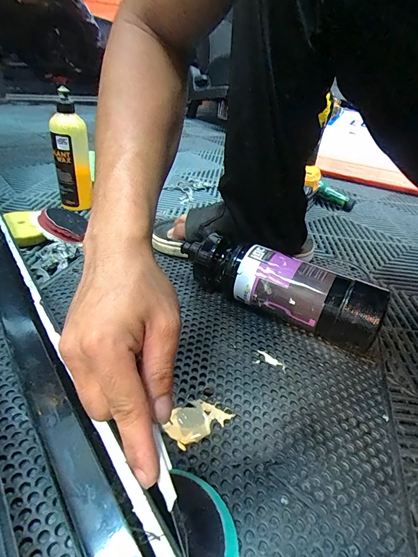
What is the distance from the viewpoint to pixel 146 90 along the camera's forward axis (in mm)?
285

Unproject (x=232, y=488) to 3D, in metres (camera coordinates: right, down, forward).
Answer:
(0.019, 0.168, 0.261)

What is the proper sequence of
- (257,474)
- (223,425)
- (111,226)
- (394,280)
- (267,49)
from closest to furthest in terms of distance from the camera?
(111,226), (257,474), (223,425), (267,49), (394,280)

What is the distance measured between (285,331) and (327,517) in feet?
0.669

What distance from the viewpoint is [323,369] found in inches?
14.60

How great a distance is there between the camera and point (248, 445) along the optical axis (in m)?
0.293

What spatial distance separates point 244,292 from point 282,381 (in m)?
0.118

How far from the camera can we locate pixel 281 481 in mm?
268

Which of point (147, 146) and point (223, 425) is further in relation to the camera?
point (223, 425)

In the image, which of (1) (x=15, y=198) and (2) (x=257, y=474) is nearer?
(2) (x=257, y=474)

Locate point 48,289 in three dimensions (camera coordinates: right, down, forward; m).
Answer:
(-0.214, 0.015, 0.436)

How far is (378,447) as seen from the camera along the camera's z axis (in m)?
0.300

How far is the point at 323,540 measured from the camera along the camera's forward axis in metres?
0.236

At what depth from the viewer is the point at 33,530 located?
225mm

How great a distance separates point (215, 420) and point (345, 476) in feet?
0.387

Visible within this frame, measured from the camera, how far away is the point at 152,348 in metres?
0.215

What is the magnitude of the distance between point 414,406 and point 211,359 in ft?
0.733

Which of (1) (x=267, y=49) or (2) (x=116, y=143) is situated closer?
(2) (x=116, y=143)

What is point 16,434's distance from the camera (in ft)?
0.913

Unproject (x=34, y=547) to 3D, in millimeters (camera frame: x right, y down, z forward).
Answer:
(-116, 179, 217)

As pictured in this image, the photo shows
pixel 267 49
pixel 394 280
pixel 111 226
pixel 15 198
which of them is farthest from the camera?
pixel 15 198

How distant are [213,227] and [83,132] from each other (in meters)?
0.319

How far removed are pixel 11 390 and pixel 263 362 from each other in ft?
0.842
